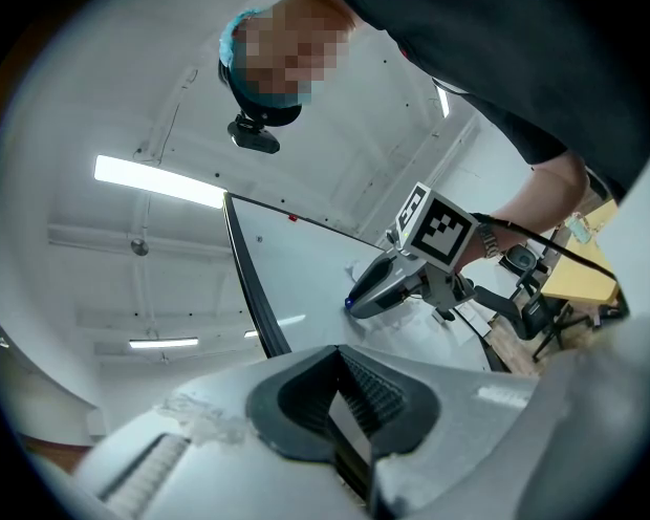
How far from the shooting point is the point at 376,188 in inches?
139.89

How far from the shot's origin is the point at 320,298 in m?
0.232

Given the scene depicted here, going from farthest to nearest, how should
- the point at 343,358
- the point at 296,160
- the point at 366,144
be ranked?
the point at 366,144 → the point at 296,160 → the point at 343,358

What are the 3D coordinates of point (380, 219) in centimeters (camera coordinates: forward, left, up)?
(373.3, -135.8, 100.9)

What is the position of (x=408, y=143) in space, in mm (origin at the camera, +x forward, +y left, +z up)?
(2996, -1945, 2801)

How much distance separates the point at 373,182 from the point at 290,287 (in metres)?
3.872

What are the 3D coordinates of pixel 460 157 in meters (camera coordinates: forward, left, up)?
(2.759, -3.317, 2.569)

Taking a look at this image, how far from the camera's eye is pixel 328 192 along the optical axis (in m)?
3.025

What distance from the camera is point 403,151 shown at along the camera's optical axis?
311.5 cm

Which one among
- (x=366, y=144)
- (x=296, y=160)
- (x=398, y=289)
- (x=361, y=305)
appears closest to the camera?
(x=398, y=289)

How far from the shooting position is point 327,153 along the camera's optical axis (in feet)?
8.127

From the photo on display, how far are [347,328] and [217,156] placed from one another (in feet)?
8.149

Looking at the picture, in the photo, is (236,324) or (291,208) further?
(236,324)

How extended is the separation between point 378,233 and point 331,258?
3678 mm

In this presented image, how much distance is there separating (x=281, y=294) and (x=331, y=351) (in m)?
0.119

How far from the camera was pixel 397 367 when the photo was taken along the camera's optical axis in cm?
6.6

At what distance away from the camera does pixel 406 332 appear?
0.283 metres

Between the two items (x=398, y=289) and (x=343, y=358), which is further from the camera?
(x=398, y=289)

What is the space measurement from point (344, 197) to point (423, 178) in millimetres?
2033

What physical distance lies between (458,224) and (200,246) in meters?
2.899

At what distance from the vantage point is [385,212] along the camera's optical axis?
3.651 metres

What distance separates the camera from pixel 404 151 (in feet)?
10.253

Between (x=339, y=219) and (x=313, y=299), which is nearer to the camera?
(x=313, y=299)
